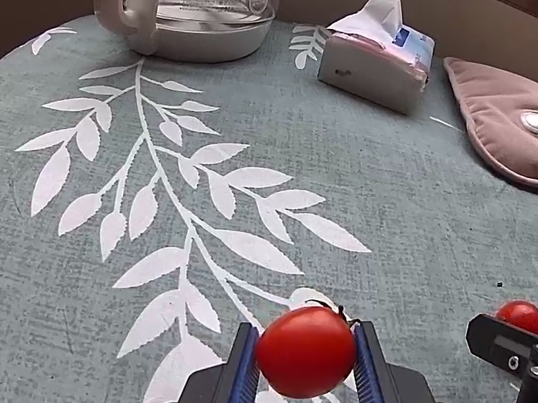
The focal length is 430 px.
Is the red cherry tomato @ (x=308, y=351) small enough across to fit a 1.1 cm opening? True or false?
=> false
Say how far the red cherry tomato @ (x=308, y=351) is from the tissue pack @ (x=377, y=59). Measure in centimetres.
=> 30.1 cm
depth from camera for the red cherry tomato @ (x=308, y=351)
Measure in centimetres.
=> 10.5 cm
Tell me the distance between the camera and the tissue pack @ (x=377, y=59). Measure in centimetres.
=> 34.2 cm
